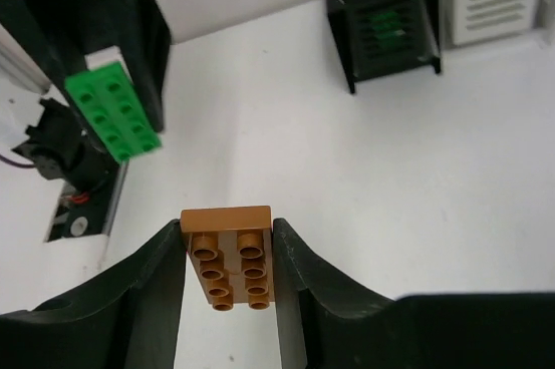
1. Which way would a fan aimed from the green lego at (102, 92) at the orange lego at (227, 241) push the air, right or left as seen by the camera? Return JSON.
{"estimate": "right"}
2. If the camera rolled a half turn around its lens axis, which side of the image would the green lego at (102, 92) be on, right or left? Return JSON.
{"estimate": "right"}
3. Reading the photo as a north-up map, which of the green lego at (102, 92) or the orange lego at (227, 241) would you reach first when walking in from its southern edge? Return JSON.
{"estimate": "the orange lego"}
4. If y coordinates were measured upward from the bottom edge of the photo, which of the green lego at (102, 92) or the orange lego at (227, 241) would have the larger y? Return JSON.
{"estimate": "the green lego"}
